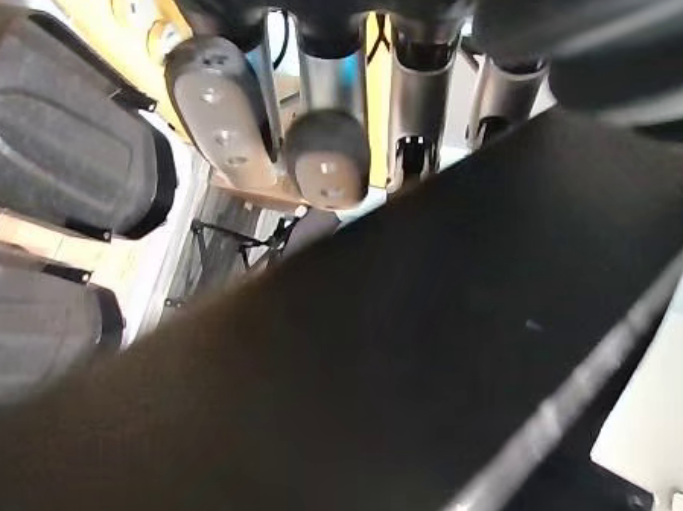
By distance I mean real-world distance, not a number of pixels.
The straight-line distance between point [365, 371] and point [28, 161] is 41.3 centimetres.
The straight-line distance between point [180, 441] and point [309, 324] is 2.5 centimetres.
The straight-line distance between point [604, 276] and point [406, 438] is 4.7 centimetres.
